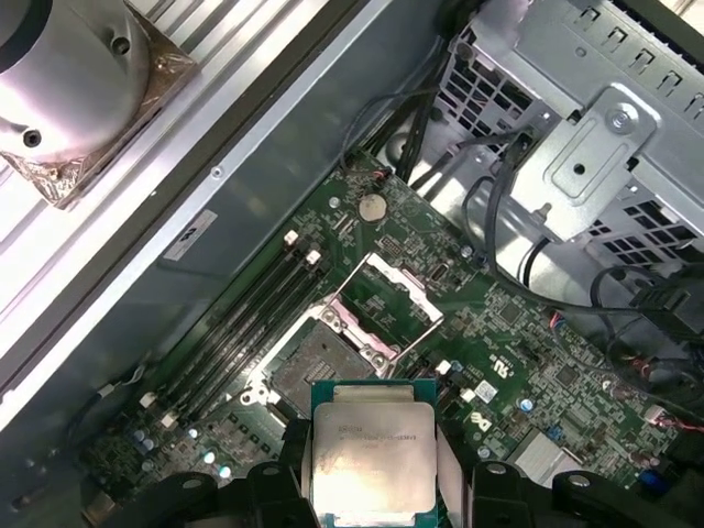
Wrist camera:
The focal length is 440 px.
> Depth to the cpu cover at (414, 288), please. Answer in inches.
In this image, the depth of the cpu cover at (414, 288) is roughly 12.2 in.
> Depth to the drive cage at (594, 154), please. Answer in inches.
In this image, the depth of the drive cage at (594, 154) is roughly 9.2 in.
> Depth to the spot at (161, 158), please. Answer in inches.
In this image, the depth of the spot at (161, 158) is roughly 13.7 in.
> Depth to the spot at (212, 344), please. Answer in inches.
In this image, the depth of the spot at (212, 344) is roughly 12.2 in.
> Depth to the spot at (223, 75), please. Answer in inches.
In this image, the depth of the spot at (223, 75) is roughly 13.8 in.
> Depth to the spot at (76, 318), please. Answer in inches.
In this image, the depth of the spot at (76, 318) is roughly 6.5 in.
